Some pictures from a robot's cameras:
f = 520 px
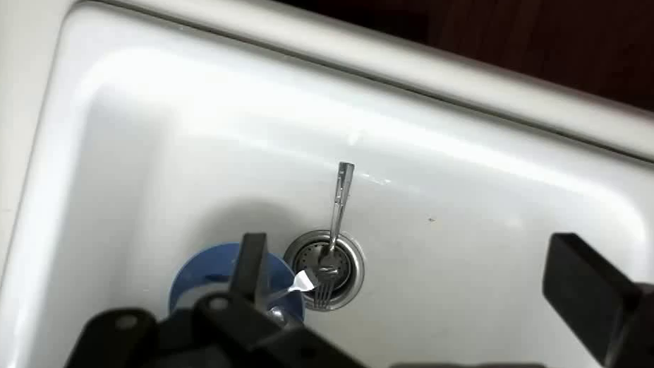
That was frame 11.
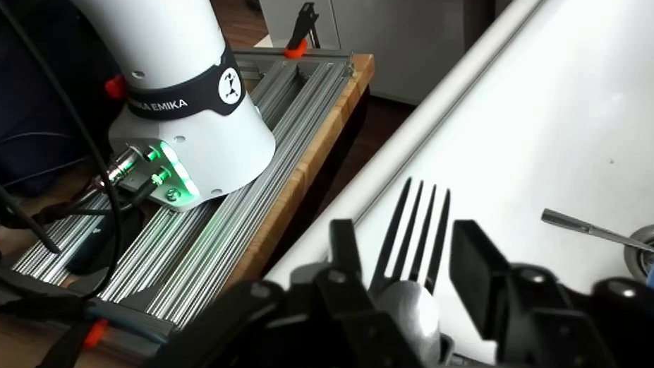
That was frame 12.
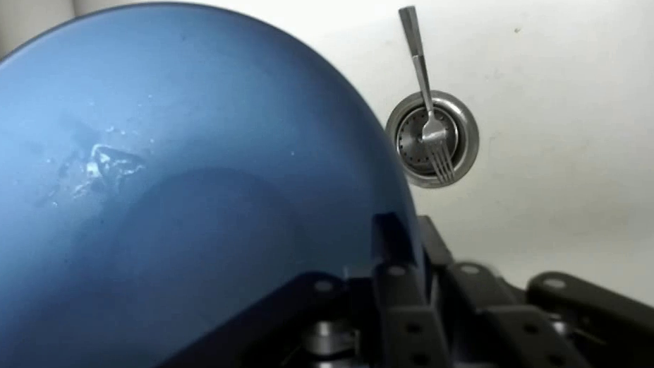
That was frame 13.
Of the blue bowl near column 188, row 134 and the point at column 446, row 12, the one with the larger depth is the point at column 446, row 12.
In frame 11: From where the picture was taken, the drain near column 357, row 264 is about 70.4cm away.
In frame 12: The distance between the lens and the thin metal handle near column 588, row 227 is 62.6cm.
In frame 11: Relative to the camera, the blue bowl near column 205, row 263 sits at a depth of 64.9cm.
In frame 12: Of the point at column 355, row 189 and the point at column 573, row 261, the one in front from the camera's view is the point at column 355, row 189.
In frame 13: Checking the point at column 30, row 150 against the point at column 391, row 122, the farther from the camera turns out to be the point at column 391, row 122.
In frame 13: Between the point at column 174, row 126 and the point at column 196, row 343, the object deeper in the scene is the point at column 174, row 126.
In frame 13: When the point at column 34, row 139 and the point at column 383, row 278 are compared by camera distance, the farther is the point at column 34, row 139.
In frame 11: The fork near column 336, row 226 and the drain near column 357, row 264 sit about 6.0cm from each other.
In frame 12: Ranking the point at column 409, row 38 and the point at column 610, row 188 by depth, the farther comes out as the point at column 409, row 38.
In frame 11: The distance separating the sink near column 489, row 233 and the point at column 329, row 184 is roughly 21.9cm.
